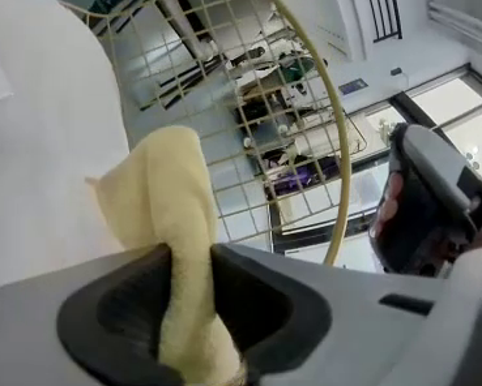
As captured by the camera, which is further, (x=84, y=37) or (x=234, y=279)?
(x=84, y=37)

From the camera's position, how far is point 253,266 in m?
0.101

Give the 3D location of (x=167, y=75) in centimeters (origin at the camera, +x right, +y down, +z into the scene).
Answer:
(-50.8, -86.1, 118.6)

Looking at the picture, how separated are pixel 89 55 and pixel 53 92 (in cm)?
8.4

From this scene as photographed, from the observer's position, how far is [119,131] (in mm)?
228

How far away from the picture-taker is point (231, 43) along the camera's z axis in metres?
0.619

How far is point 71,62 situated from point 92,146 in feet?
0.358

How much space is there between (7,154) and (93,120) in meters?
0.117

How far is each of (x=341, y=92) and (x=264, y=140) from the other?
5.787 feet

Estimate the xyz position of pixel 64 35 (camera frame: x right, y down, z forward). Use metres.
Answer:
(-0.195, -0.176, 0.117)

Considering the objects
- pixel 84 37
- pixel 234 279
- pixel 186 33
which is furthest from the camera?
pixel 186 33

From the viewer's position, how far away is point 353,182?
261.0 cm

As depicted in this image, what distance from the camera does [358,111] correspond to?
118.34 inches

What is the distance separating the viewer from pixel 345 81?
306.7cm

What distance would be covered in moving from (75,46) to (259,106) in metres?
2.797

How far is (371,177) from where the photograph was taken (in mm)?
2541

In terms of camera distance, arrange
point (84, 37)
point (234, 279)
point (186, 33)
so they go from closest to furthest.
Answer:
point (234, 279) → point (84, 37) → point (186, 33)

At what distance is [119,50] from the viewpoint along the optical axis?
2.482ft

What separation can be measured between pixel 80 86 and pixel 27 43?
0.261 feet

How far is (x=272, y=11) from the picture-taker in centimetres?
48.8

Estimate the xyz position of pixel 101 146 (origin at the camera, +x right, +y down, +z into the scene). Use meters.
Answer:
(-0.169, -0.052, 0.195)
